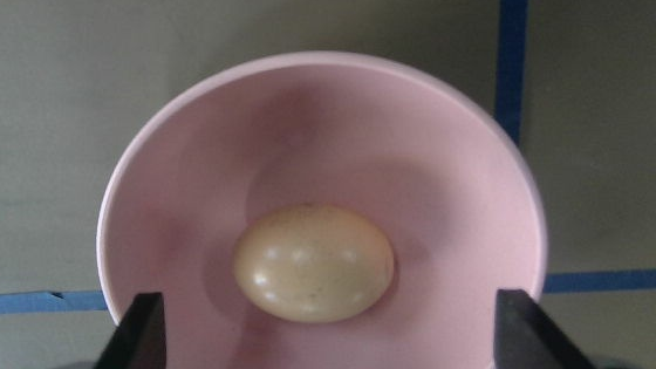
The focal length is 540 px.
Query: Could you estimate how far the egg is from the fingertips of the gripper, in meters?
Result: 0.030
